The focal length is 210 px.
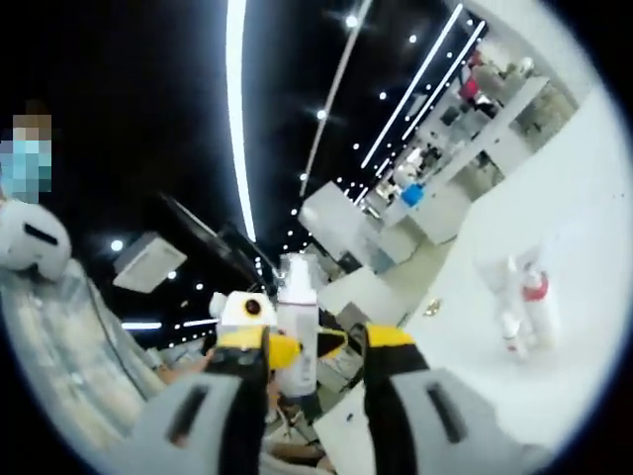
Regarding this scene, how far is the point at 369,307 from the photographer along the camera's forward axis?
1.93 m

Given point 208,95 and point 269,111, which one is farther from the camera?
point 269,111

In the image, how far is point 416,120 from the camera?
502.0 cm

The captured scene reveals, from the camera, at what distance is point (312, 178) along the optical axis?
4.54 meters

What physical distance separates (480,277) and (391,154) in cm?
612.4

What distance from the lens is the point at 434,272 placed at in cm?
223.5

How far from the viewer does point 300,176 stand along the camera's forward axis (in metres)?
4.09

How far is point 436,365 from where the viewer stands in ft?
1.03

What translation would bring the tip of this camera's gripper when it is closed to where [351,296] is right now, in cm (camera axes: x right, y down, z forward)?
(33.9, 54.9, 182.4)

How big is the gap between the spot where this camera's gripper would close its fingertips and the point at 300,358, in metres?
0.05

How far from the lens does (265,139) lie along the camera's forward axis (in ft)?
8.62

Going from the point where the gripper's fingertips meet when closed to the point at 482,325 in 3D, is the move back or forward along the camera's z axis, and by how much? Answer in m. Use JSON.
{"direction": "forward", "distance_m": 0.164}

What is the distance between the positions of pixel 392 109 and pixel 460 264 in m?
5.02

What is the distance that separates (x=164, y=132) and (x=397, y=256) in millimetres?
3941

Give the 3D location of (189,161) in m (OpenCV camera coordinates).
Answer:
(-1.476, -0.852, 1.981)

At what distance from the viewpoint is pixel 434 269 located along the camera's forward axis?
229.3 centimetres

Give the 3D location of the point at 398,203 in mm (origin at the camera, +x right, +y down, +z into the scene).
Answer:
(1361, -521, 3216)

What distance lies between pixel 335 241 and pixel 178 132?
3895 mm

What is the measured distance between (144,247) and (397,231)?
3.85 metres

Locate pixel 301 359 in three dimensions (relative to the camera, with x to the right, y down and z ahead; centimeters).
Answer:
(-1.1, 9.7, 13.9)

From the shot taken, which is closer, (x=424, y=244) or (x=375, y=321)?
(x=375, y=321)

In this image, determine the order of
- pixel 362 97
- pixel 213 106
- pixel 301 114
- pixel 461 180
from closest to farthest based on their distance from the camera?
pixel 213 106
pixel 461 180
pixel 301 114
pixel 362 97

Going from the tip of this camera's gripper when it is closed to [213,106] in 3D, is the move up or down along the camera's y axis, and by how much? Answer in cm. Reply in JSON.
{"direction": "up", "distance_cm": 139.7}

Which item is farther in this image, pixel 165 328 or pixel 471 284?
pixel 165 328

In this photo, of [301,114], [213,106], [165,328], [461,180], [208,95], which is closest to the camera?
[208,95]

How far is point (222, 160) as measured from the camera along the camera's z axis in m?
2.36

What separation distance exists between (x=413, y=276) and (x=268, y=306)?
9.563 feet
